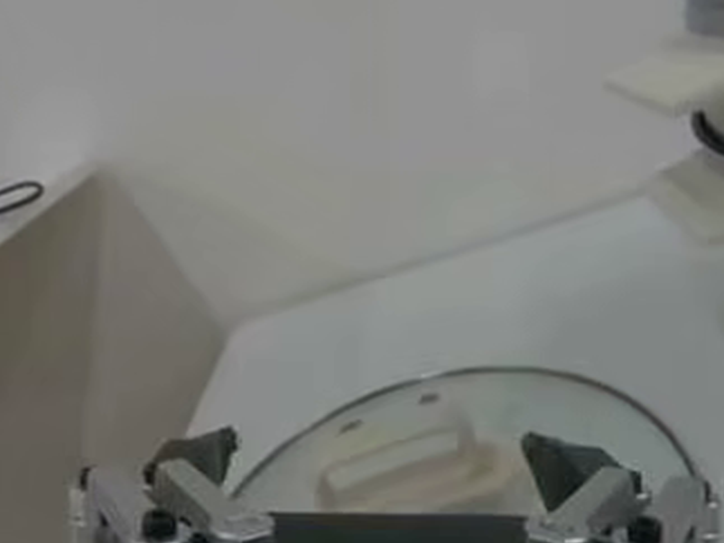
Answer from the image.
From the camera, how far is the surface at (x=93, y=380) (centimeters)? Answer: 79.3 centimeters.
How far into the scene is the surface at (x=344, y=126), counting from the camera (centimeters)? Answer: Somewhere near 65.9 centimeters.
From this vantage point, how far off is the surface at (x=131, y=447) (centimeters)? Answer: Somewhere near 82.8 centimeters.
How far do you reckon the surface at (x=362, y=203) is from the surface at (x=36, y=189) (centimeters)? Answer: Close to 28.1 centimeters.
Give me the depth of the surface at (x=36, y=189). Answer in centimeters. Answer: 55.1 centimeters from the camera.
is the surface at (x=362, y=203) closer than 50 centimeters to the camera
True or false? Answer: False.
